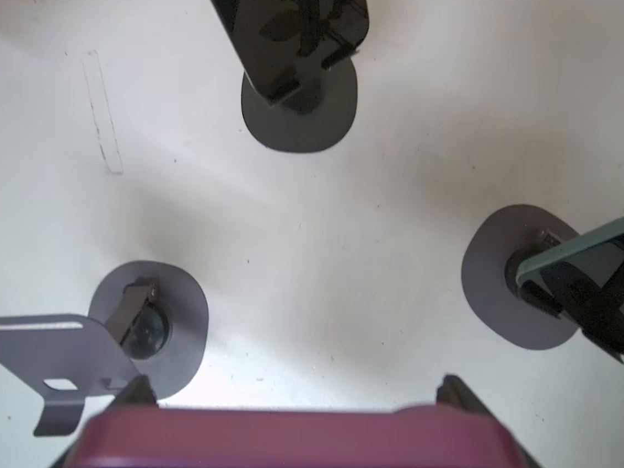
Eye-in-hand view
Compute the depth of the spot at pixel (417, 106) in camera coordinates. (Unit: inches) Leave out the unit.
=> 10.0
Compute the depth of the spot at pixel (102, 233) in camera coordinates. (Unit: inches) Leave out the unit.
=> 9.7
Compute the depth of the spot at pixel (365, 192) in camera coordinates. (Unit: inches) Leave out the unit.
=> 9.9
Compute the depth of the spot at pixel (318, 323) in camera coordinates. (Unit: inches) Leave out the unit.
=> 9.9
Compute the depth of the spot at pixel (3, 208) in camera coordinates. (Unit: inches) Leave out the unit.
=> 9.6
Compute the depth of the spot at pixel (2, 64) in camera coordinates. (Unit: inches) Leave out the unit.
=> 9.7
